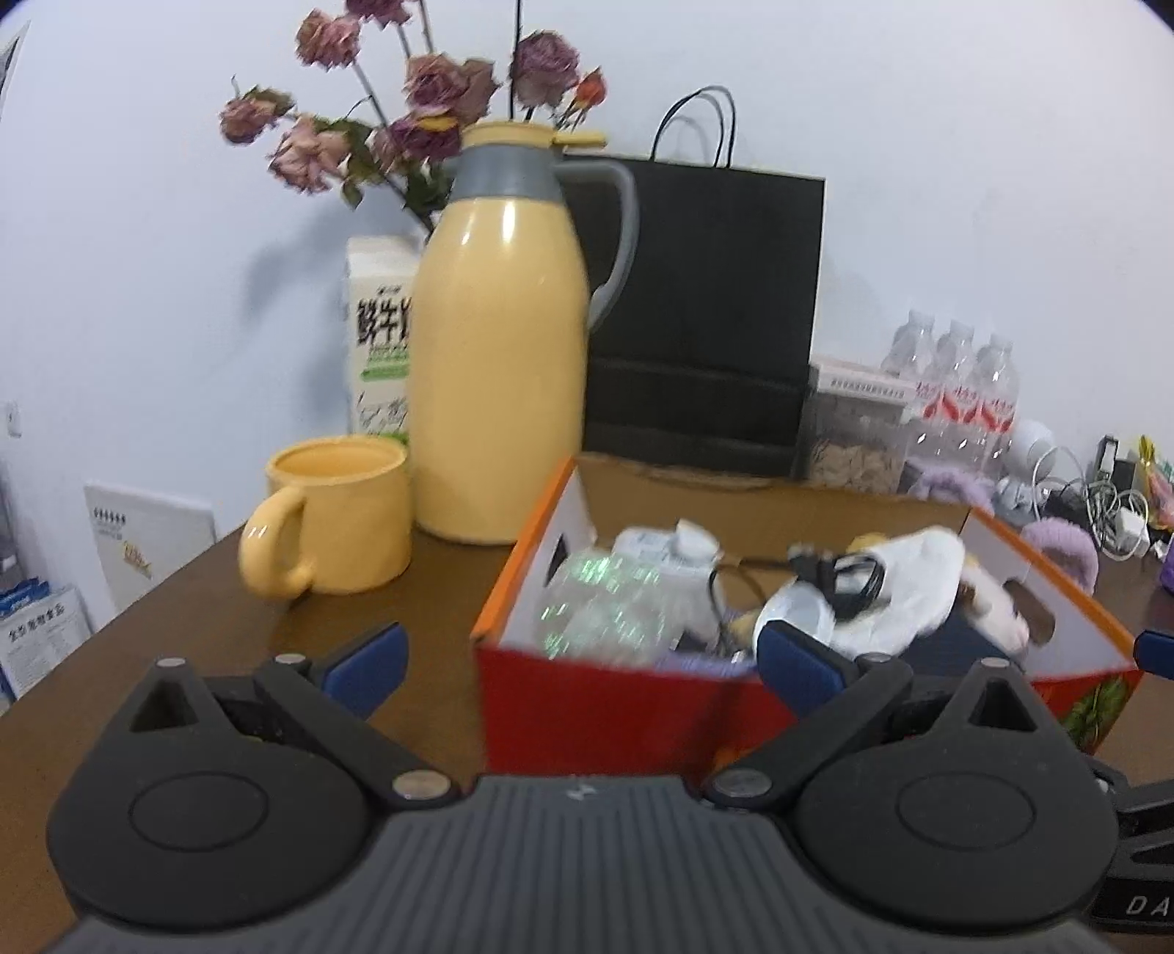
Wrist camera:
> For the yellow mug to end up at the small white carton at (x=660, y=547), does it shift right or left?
Right.
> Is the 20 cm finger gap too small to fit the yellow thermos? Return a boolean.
False
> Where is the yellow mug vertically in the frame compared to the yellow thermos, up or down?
Down.
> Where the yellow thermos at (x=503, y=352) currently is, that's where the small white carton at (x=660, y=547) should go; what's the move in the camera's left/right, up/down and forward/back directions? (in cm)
Left by 9.8 cm / up by 12.5 cm / forward by 4.3 cm.
